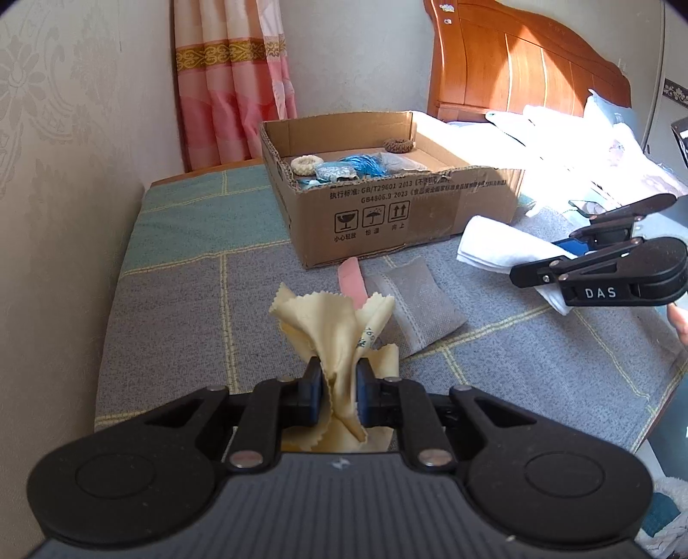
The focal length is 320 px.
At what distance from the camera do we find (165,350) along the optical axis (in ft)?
0.693

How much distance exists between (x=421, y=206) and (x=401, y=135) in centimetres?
26.8

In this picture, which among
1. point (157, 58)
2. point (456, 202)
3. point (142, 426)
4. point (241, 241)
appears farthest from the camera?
point (157, 58)

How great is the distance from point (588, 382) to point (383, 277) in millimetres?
191

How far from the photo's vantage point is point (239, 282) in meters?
0.263

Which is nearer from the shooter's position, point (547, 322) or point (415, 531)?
point (415, 531)

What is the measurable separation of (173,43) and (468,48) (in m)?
1.053

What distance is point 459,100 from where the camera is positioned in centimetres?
104.7

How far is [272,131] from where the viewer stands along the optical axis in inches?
15.69

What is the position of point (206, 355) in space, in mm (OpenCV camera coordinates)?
(-95, 48, 210)

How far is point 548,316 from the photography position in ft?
0.781

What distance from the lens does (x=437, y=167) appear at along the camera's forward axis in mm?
415

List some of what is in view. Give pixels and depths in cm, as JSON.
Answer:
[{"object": "pale yellow cloth", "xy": [333, 327], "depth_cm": 14.8}, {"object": "wooden headboard", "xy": [516, 65], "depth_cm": 98.9}, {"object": "grey sachet pillow", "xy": [419, 303], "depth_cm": 22.6}, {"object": "white roll", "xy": [495, 245], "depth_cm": 22.0}, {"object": "open cardboard box", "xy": [387, 215], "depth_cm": 26.2}, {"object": "pink strip", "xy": [353, 282], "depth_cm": 25.4}]

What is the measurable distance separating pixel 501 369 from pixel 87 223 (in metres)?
0.381

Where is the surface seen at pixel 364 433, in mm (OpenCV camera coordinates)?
(10, 59, 120)

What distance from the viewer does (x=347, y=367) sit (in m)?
0.136

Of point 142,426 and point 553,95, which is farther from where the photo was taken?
point 553,95

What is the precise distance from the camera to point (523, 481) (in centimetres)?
4.6
